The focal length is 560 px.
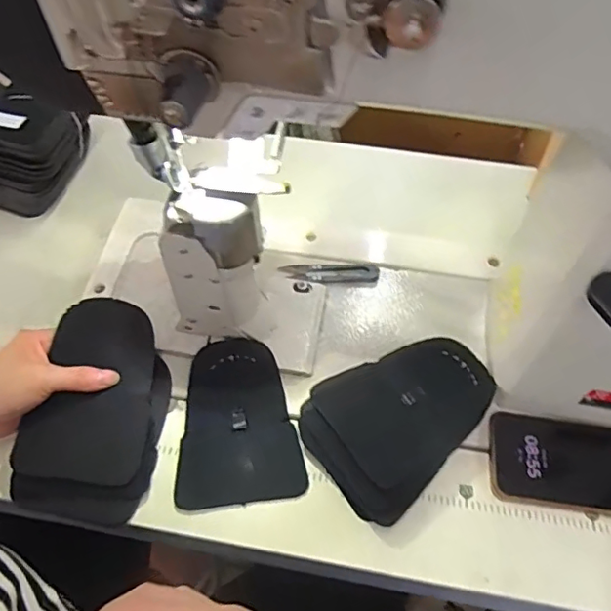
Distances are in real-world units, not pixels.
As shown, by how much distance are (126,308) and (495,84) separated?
0.350 meters

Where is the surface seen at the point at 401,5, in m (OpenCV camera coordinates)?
(0.036, -0.113, 0.211)

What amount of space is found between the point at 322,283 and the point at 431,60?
336 mm

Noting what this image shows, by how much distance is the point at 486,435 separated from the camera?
1.597 feet

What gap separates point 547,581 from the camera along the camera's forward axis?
415mm

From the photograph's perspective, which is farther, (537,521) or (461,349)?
(461,349)

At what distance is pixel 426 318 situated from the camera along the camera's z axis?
0.559 metres

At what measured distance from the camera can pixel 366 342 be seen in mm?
537

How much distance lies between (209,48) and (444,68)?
0.105m

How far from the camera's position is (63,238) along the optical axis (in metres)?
0.618

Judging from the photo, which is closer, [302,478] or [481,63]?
[481,63]

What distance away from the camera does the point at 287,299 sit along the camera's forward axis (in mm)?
552

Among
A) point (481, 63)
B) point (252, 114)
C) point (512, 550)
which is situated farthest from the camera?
point (512, 550)

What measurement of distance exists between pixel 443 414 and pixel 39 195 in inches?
19.48

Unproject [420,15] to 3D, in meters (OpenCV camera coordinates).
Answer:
(0.044, -0.112, 0.215)

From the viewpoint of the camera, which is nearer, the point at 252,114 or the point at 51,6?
the point at 51,6

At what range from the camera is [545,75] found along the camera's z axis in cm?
24.8

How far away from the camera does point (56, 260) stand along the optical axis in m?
0.596

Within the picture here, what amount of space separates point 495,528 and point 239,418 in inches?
8.89

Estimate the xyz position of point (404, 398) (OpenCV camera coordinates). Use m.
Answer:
(0.083, 0.079, 0.471)

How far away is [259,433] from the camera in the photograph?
482 millimetres

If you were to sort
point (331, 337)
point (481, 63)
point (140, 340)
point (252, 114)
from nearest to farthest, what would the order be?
point (481, 63) → point (252, 114) → point (140, 340) → point (331, 337)

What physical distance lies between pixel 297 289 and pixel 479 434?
0.712 ft
